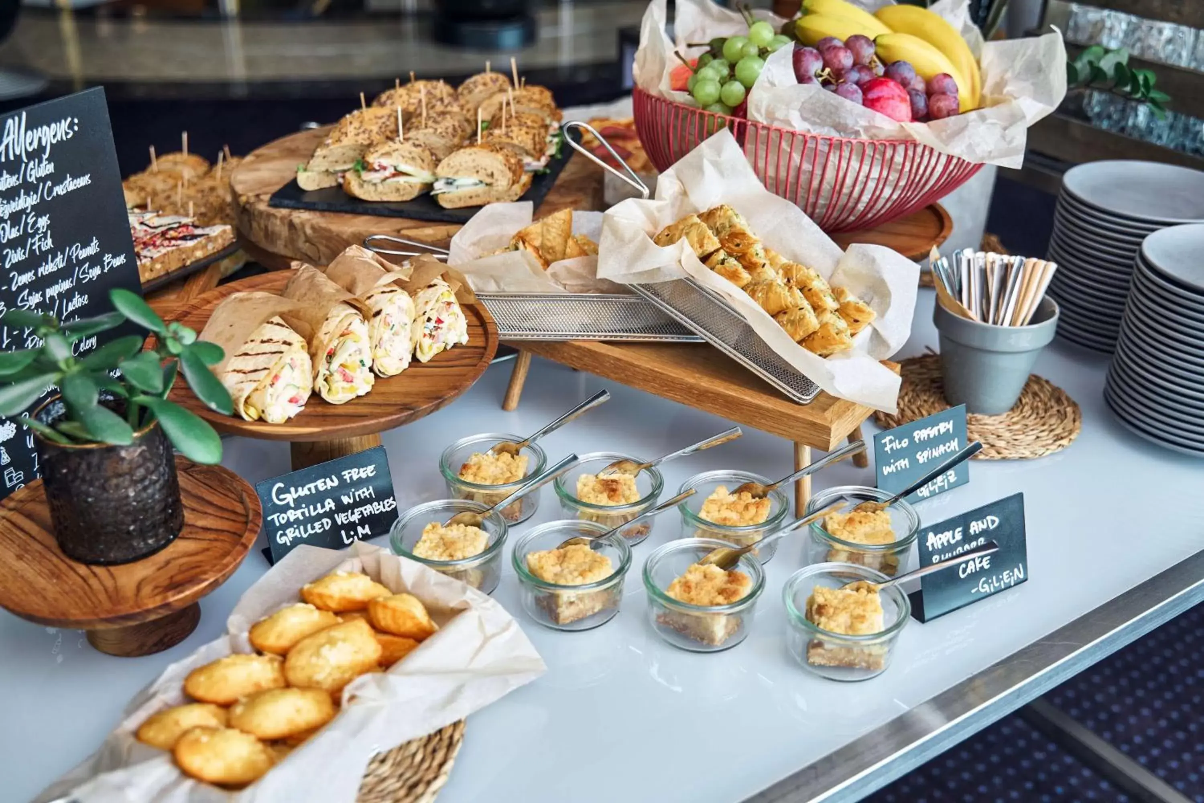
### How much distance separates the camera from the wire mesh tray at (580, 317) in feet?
5.3

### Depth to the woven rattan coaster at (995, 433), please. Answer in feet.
5.4

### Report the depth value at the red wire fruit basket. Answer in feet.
5.6

